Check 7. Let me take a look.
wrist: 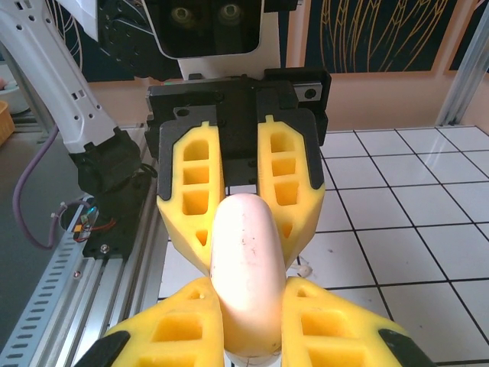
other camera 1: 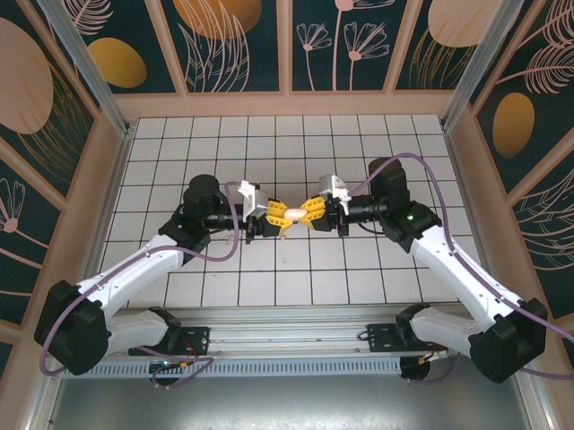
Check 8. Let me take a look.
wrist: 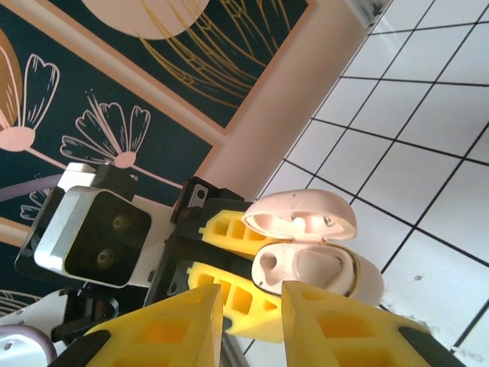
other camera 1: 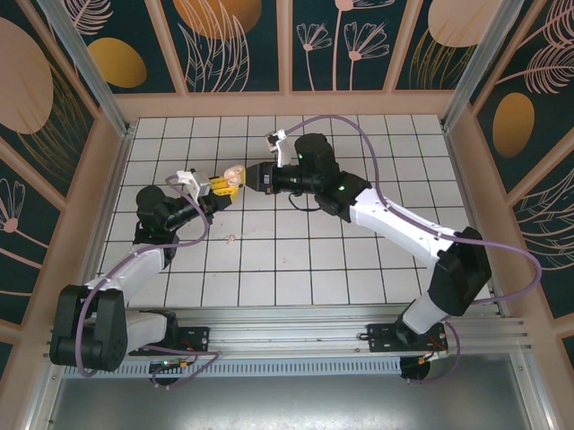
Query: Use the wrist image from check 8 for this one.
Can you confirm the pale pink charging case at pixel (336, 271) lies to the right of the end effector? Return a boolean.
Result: true
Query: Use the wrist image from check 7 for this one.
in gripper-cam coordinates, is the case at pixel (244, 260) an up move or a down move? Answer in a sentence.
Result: Camera frame says up.
